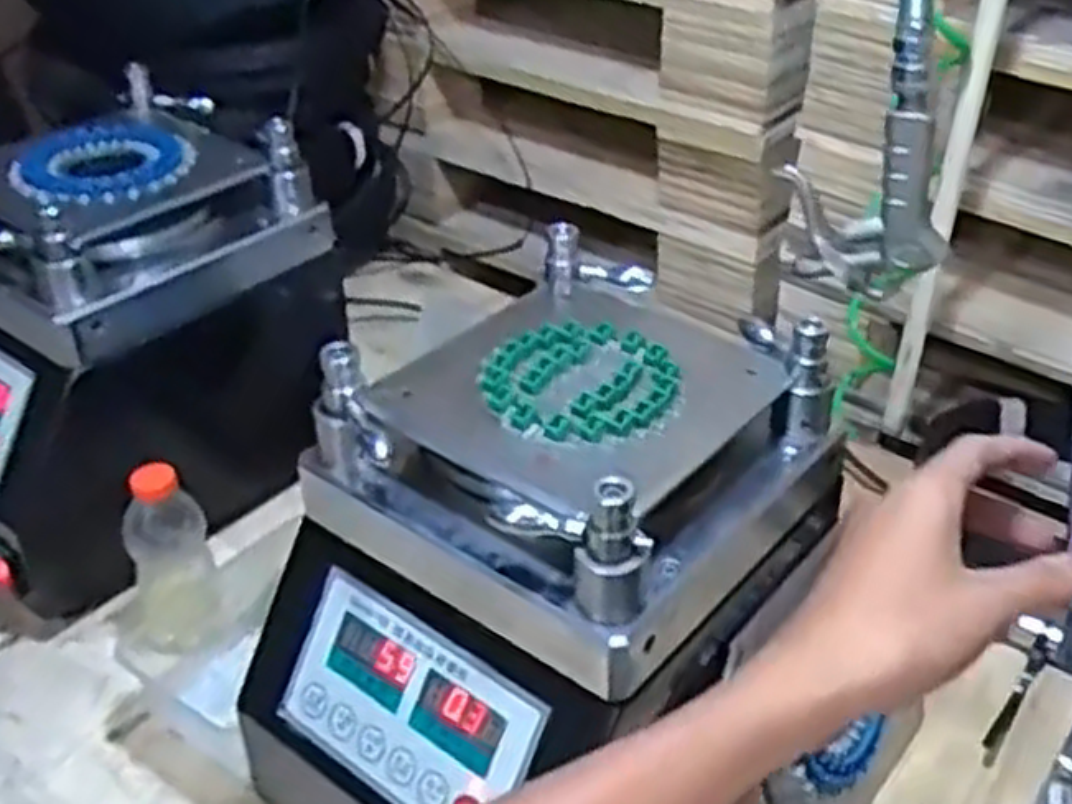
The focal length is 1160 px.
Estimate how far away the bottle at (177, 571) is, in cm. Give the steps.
Edges: (172, 465), (171, 657)
Real size ≈ 12.9 cm
Size in the image = sqrt((172 - 171)^2 + (657 - 465)^2) = 192 px
Depth = focal length * real size / size in the image = 1160 * 12.9 / 192 = 77.9 cm
